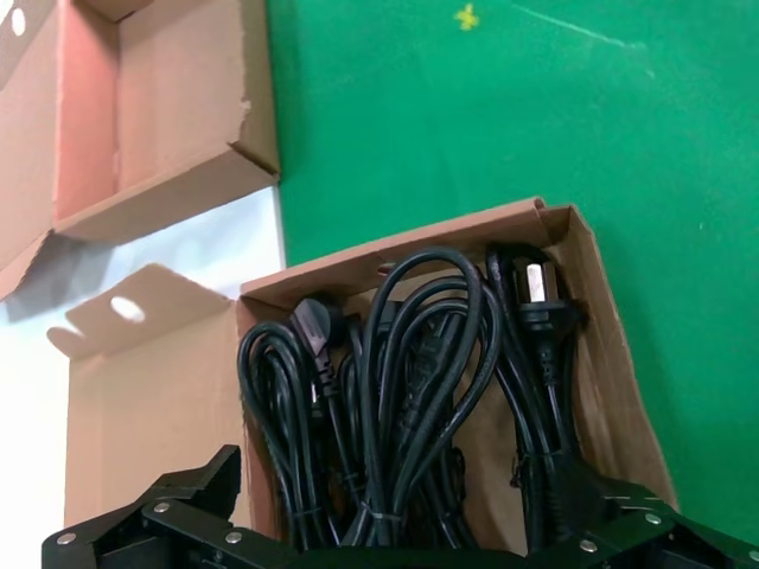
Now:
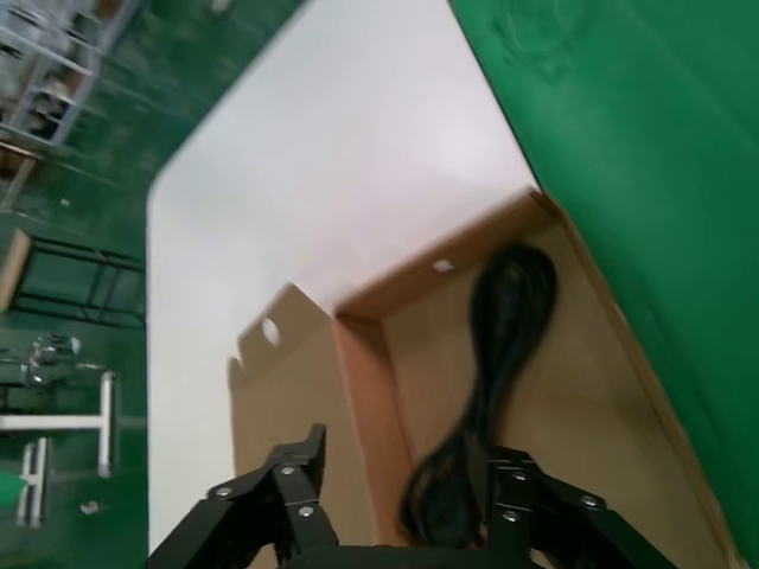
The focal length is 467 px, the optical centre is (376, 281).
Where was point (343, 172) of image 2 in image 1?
out of view
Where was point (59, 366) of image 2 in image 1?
out of view
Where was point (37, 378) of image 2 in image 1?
out of view
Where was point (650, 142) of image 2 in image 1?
out of view
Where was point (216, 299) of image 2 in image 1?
out of view
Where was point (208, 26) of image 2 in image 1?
out of view
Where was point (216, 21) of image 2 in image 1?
out of view
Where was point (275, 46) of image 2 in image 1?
out of view
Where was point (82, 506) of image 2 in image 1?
out of view
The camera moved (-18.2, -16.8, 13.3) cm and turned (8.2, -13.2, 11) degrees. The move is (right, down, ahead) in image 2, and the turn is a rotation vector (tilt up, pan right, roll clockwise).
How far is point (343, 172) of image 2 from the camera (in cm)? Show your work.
In image 1: out of view, so can't triangulate
Estimated depth ≈ 44.8 cm
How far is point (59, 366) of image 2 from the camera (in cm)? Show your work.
In image 1: out of view, so can't triangulate
Estimated depth ≈ 278.7 cm
